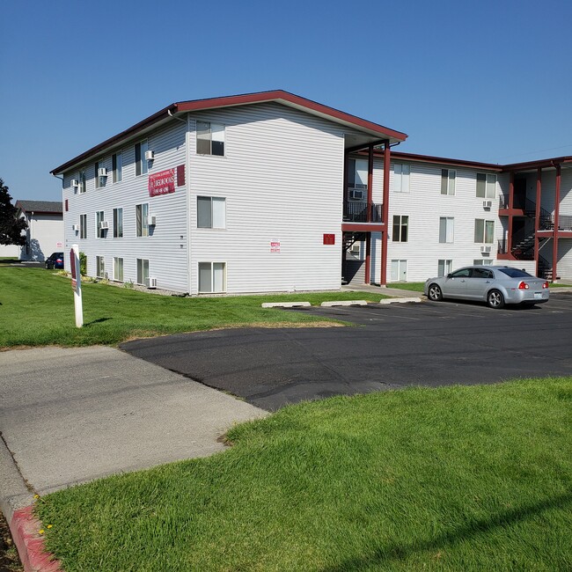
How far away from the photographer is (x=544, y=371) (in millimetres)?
8938

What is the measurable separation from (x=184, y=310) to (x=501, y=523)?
1406 cm

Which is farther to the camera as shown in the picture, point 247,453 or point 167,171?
point 167,171

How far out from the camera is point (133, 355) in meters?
9.88

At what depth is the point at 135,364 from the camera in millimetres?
9180

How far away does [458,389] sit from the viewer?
715 centimetres

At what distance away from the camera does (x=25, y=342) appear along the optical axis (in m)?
10.8

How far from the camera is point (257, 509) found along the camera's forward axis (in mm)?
3971

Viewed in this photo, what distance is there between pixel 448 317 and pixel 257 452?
1351 centimetres

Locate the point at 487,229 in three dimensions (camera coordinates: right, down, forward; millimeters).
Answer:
(12698, -3569, 36812)

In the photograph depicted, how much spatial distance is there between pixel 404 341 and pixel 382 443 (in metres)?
7.00

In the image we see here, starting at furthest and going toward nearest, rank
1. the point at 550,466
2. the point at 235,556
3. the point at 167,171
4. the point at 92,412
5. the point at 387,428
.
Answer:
the point at 167,171
the point at 92,412
the point at 387,428
the point at 550,466
the point at 235,556

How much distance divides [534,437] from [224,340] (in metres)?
6.87

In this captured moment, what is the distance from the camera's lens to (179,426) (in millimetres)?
6113

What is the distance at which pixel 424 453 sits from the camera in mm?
4852

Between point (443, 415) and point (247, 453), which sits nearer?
point (247, 453)

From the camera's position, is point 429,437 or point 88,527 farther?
point 429,437

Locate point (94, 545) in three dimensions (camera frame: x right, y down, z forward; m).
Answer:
(-1.18, 1.60, 3.61)

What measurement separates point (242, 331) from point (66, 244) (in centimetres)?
3006

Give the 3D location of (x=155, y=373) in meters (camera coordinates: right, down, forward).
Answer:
(-1.91, 1.28, 8.57)

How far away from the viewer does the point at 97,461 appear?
5.14 meters

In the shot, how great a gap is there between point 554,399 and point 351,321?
30.0 ft

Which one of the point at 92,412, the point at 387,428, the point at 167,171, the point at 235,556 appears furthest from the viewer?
the point at 167,171
